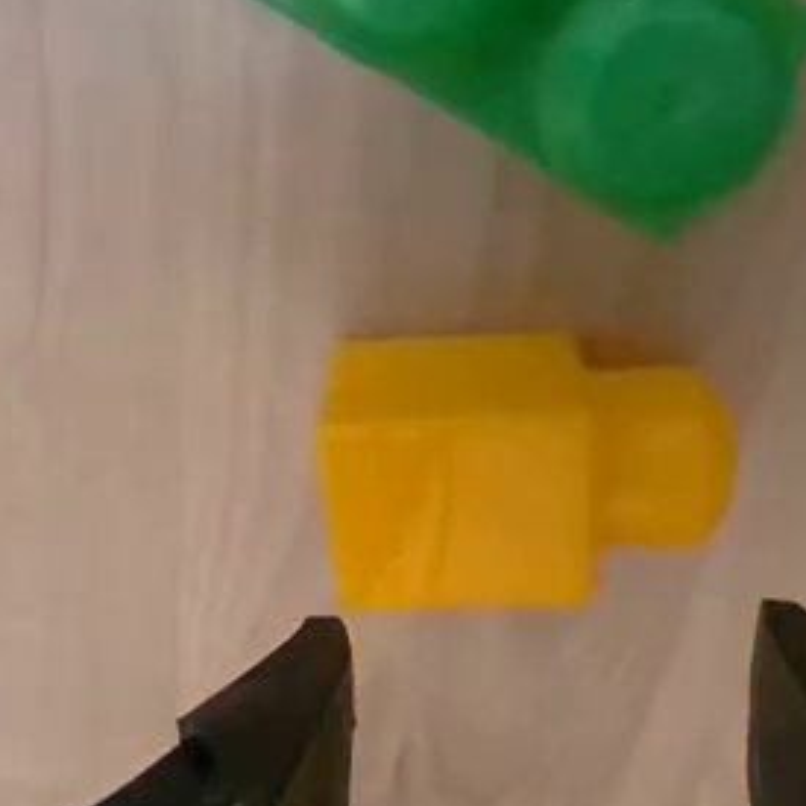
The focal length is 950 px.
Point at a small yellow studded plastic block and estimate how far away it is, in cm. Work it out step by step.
Pixel: (511, 461)
Opposite edges: (323, 475), (734, 465)
Apparent size = sqrt((734 - 323)^2 + (475 - 465)^2) = 411 px
True size ≈ 5.8 cm
Depth = focal length * true size / apparent size = 950 * 5.8 / 411 = 13.4 cm
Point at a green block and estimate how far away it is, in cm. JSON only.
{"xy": [628, 80], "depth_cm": 9.6}
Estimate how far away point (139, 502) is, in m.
0.17
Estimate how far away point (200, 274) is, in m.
0.15
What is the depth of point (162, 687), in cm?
19.5
